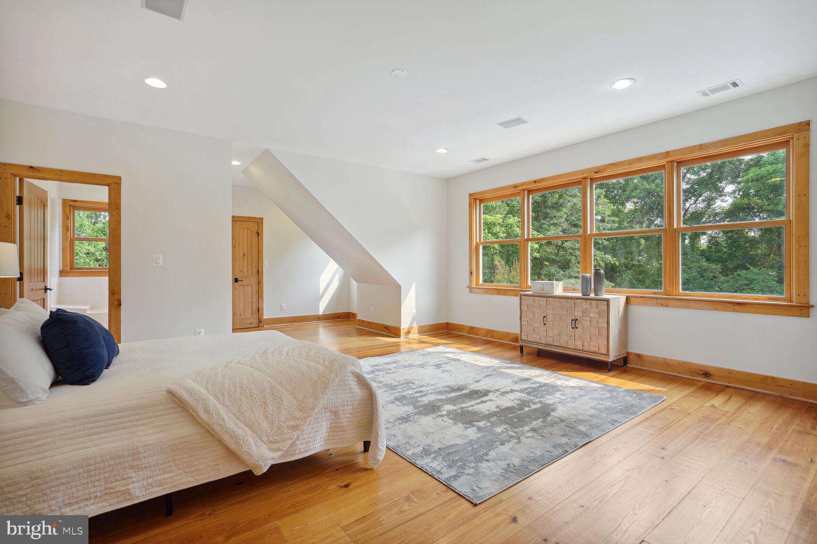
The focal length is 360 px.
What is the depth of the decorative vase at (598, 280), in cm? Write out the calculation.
Edges: (598, 268), (598, 296)
Actual size ≈ 33.1 cm
Apparent size = 296 - 268 = 28 px
Depth = focal length × actual size / apparent size = 360 × 33.1 / 28 = 425.6 cm
